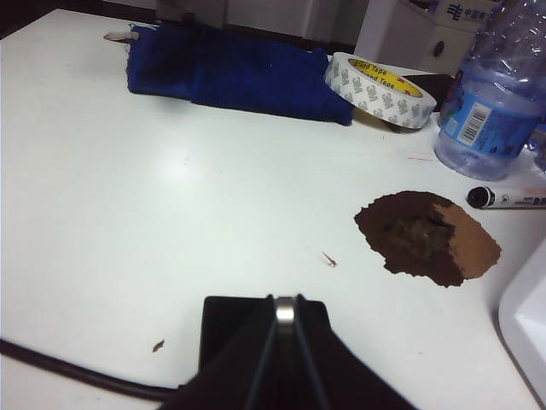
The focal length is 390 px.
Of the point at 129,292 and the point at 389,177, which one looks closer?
the point at 129,292

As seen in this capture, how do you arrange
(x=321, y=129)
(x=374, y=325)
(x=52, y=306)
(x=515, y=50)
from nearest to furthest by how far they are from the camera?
(x=52, y=306) → (x=374, y=325) → (x=515, y=50) → (x=321, y=129)

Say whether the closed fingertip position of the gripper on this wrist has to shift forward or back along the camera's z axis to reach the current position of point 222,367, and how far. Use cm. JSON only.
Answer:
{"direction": "back", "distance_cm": 2.3}

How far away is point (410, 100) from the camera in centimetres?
35.7

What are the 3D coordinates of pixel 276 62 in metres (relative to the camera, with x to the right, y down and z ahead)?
(-0.001, -0.152, 0.419)

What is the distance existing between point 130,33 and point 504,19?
38.7cm

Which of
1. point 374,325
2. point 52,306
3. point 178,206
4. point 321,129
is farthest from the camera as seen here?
point 321,129

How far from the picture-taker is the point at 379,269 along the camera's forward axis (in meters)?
0.21

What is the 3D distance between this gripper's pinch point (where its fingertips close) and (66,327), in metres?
0.09

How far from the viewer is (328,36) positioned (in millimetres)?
3589

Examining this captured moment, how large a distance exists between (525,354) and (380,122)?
265mm

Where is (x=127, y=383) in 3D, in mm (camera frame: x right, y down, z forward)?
(-52, 63, 136)

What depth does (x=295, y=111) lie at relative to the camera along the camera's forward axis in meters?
0.36

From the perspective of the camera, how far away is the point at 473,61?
0.32 metres

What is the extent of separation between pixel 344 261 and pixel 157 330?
10.4 centimetres

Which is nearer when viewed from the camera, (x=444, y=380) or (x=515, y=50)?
(x=444, y=380)

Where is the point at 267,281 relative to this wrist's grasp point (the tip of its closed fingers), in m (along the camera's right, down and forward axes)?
(0.004, 0.001, 0.095)

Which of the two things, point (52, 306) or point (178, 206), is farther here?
point (178, 206)

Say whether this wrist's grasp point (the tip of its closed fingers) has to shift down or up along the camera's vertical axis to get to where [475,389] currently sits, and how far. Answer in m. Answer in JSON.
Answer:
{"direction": "down", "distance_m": 0.044}

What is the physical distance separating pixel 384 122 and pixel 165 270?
0.945ft

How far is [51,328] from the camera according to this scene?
5.84 inches

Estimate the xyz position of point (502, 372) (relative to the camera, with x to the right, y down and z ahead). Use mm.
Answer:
(103, 77, 179)

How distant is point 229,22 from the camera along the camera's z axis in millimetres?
3543

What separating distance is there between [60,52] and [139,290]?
1.067 ft

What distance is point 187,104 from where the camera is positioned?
0.34 m

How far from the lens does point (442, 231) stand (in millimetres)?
258

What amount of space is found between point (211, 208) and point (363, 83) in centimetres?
20.7
